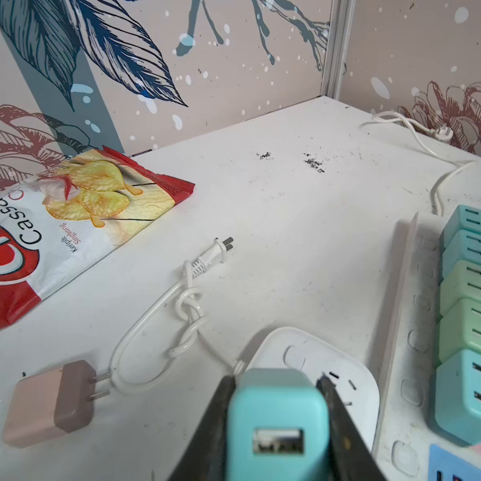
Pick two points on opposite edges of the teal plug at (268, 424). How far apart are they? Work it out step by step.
Physical span ≈ 2.5 cm
Opposite edges: (227, 424), (329, 424)
Span in the image = 329 - 227 = 102 px
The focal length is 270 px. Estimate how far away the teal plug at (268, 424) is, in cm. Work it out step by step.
Depth = focal length * physical span / span in the image = 270 * 2.5 / 102 = 6.6 cm
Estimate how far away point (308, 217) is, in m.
0.387
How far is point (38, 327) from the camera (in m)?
0.258
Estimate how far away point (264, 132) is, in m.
0.575
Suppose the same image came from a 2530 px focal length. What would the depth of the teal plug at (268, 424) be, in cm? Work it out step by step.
Depth = focal length * physical span / span in the image = 2530 * 2.5 / 102 = 62.0 cm
